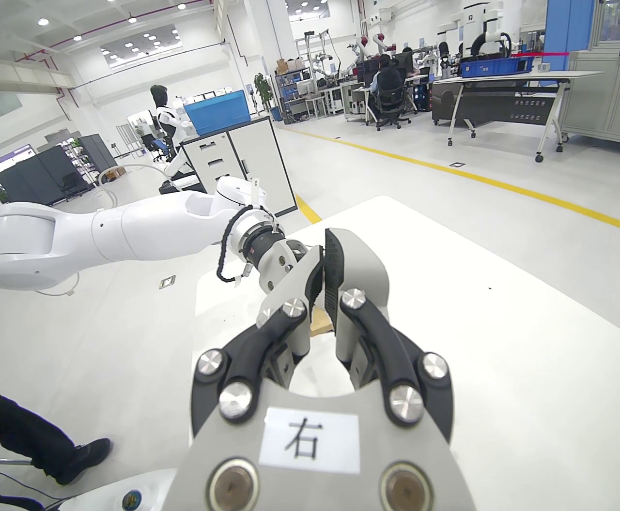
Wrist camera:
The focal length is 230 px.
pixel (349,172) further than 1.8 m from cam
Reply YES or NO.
YES

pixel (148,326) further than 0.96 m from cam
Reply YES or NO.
YES

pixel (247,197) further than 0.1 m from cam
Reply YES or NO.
YES

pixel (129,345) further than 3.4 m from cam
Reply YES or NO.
NO

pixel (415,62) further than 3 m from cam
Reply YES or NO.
YES

